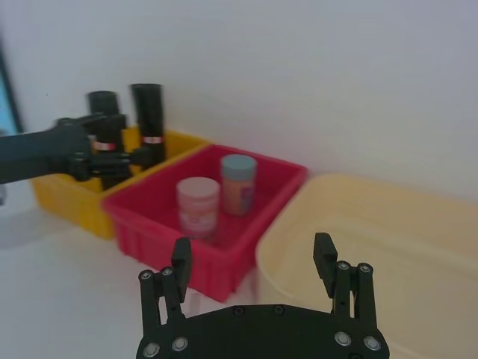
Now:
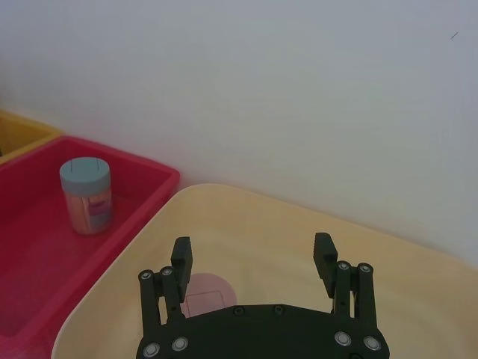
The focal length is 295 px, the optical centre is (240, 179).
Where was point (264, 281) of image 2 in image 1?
[389, 259]
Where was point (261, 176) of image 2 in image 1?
[381, 168]
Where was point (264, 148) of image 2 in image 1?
[385, 142]
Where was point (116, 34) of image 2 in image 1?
[262, 63]
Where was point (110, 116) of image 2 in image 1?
[249, 126]
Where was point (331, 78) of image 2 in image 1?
[451, 74]
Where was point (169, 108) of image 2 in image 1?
[300, 116]
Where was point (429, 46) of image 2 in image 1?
out of view
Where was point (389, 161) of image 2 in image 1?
out of view
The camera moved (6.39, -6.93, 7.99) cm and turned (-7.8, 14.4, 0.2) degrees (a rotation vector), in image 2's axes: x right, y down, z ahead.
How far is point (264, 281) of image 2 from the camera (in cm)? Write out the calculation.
Match in image 1: (389, 259)
Lens distortion: small
Without the rotation = (389, 259) rotated by (7.8, -14.4, -0.2) degrees = (302, 212)
Disparity in y = 212 - 281 = -69 px
Pixels from centre = 212 - 179 = 33 px
Depth = (focal length * move down - pixels from centre * move ahead) / disparity = (295 * (-6.93) - 33 * 7.99) / (-69) = (-2044.35 - 263.67) / (-69) = -2308.02 / (-69) = 33.4 cm
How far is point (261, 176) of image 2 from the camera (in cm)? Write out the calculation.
Match in image 1: (381, 168)
Lens distortion: small
Without the rotation = (381, 168) rotated by (7.8, -14.4, -0.2) degrees = (299, 129)
Disparity in y = 129 - 176 = -47 px
Pixels from centre = 129 - 179 = -50 px
Depth = (focal length * move down - pixels from centre * move ahead) / disparity = (295 * (-6.93) - (-50) * 7.99) / (-47) = (-2044.35 - (-399.5)) / (-47) = -1644.85 / (-47) = 35.0 cm
